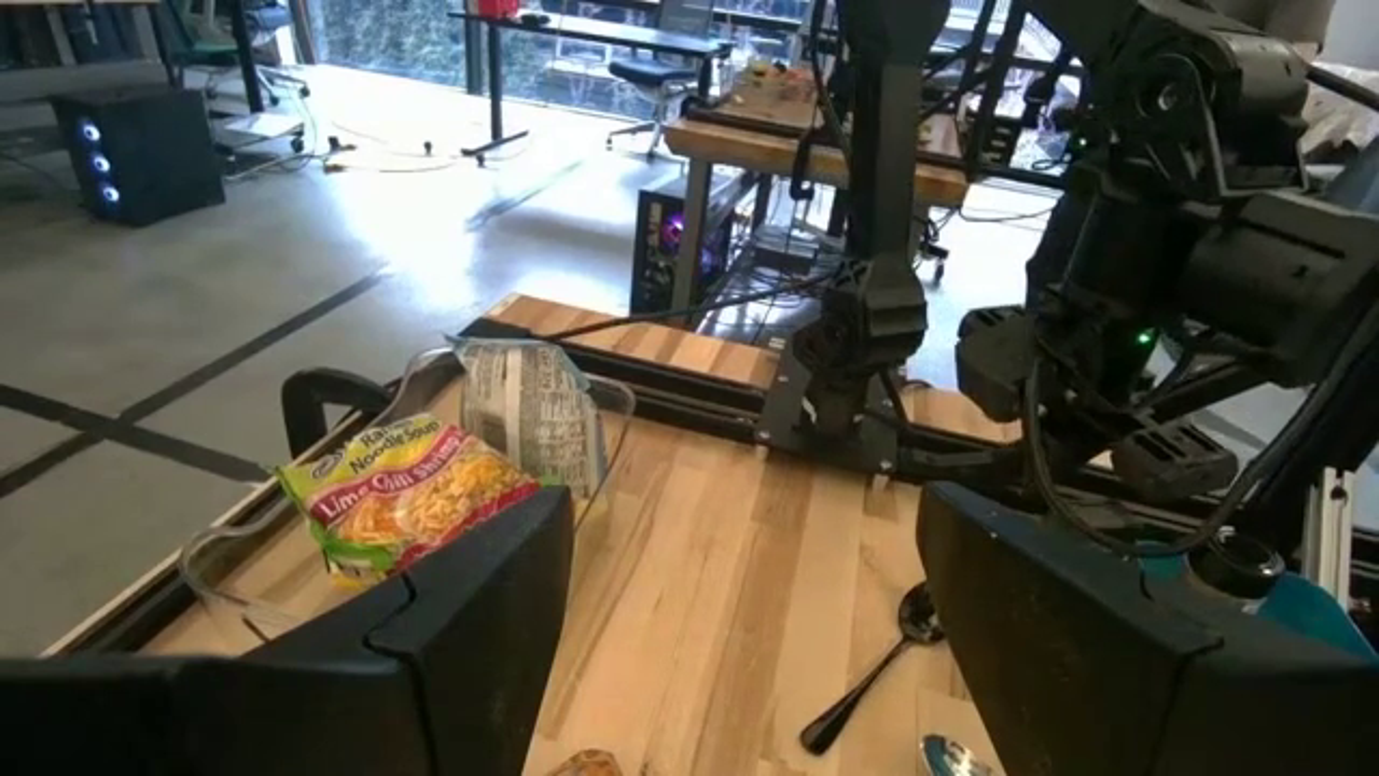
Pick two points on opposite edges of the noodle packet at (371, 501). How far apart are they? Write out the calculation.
Real size ≈ 11.4 cm
Edges: (313, 535), (479, 440)
Apparent size = √((479 - 313)² + (535 - 440)²) = 191 px
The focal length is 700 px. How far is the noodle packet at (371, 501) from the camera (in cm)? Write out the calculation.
Distance from the camera = focal length × real size / apparent size = 700 × 11.4 / 191 = 41.8 cm
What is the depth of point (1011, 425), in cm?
72.0
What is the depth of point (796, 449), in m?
0.62
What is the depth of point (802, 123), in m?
1.90
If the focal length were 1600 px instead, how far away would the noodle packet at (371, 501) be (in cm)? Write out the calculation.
Distance from the camera = focal length × real size / apparent size = 1600 × 11.4 / 191 = 95.5 cm
